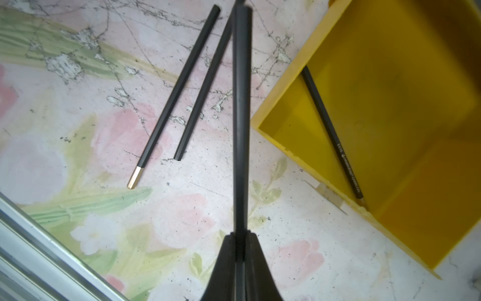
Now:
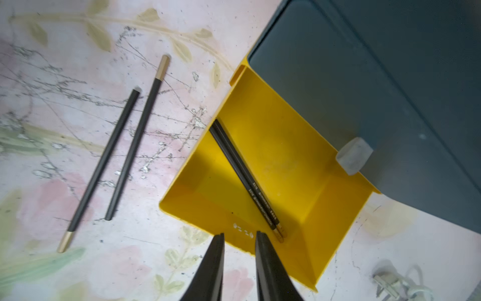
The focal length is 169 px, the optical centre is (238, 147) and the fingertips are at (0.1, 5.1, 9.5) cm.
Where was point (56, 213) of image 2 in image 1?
[127, 146]
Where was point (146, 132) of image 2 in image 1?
[222, 63]
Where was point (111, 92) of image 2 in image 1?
[188, 9]
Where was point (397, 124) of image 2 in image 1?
out of view
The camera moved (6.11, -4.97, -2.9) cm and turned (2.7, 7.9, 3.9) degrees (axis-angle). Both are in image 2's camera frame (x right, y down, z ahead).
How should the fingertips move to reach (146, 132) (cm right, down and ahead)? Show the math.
In image 1: (222, 63)
Lens distortion: small
Corrected for the turn = (222, 63) rotated by (-2.7, -7.9, -3.9) degrees = (193, 73)
Disparity in y = 73 - 132 = -59 px
Pixels from centre = 73 - 147 = -74 px
Depth = (focal length * move down - pixels from centre * move ahead) / disparity = (169 * (-4.97) - (-74) * (-2.9)) / (-59) = (-839.93 - 214.6) / (-59) = -1054.53 / (-59) = 17.9 cm
Right of the camera ≈ -9.7 cm
Down from the camera ≈ -1.4 cm
Offset = (right, down, depth) - fingertips = (-9.7, -1.4, 17.9) - (0.1, 5.1, 9.5) = (-9.8, -6.5, 8.4) cm
If I closed now, would that point be between the fingertips? no
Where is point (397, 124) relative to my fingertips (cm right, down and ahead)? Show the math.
In image 1: out of view, so can't triangulate
Depth by eye ≈ 8.1 cm
Right of the camera = (x - centre x) * depth / focal length = (397 - 238) * 8.1 / 169 = 7.6 cm
Down from the camera = (y - centre y) * depth / focal length = (124 - 147) * 8.1 / 169 = -1.1 cm
Offset = (right, down, depth) - fingertips = (7.6, -1.1, 8.1) - (0.1, 5.1, 9.5) = (7.5, -6.2, -1.4) cm
If I closed now, would that point be between the fingertips? no
